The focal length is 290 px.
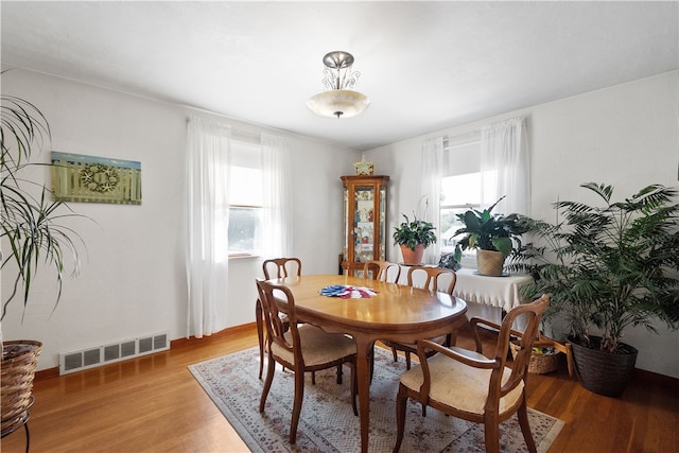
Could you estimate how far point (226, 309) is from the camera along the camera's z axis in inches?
135

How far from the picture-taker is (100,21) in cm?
182

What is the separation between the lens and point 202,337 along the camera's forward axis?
326cm

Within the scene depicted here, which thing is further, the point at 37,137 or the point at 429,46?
the point at 37,137

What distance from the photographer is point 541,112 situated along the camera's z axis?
303 cm

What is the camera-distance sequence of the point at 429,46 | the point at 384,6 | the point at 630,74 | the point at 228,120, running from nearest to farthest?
the point at 384,6 → the point at 429,46 → the point at 630,74 → the point at 228,120

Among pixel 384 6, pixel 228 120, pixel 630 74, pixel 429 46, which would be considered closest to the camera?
pixel 384 6

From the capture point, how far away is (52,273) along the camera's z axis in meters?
2.49

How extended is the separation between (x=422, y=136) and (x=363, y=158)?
104 cm

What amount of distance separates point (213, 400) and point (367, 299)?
1361 mm

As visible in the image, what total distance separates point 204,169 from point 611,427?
13.1ft

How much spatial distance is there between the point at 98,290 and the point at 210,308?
1008 millimetres

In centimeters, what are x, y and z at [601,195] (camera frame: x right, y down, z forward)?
(215, -25, 240)

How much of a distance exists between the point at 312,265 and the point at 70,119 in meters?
3.01

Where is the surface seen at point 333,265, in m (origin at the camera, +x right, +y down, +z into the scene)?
(-0.09, 0.61, 4.53)

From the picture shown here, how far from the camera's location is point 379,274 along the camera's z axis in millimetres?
2914

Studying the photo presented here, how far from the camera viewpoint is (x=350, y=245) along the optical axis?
4340 millimetres

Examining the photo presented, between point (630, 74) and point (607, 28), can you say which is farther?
point (630, 74)

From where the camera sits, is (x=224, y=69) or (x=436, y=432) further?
(x=224, y=69)

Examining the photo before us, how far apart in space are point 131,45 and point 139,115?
3.27 ft

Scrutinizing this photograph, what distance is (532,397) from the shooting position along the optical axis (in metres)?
2.24

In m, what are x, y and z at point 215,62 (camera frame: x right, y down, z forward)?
(-0.95, -1.27, 2.25)

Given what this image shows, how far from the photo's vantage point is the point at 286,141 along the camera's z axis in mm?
3891
